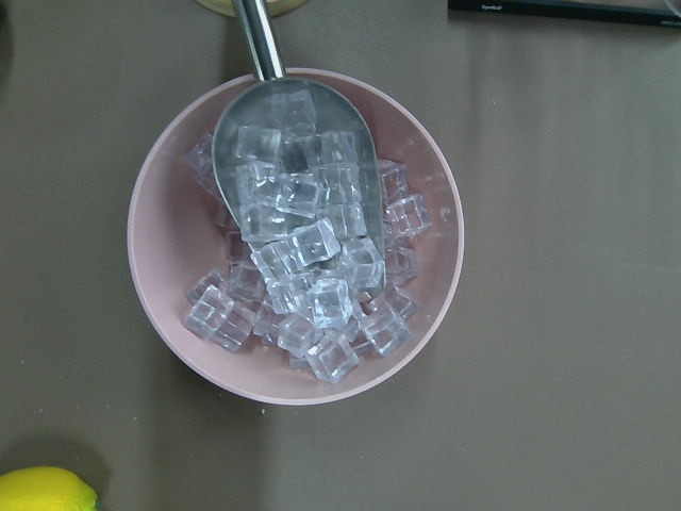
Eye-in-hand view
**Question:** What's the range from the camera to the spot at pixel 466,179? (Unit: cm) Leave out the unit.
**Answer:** 39.1

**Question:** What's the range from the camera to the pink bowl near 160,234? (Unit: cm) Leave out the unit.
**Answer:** 31.4

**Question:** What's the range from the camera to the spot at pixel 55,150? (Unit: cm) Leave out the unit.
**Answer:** 38.5

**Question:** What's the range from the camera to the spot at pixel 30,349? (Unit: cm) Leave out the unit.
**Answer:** 38.0

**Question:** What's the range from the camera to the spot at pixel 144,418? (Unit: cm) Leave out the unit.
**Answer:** 38.1

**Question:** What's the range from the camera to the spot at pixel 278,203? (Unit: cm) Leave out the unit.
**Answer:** 30.0

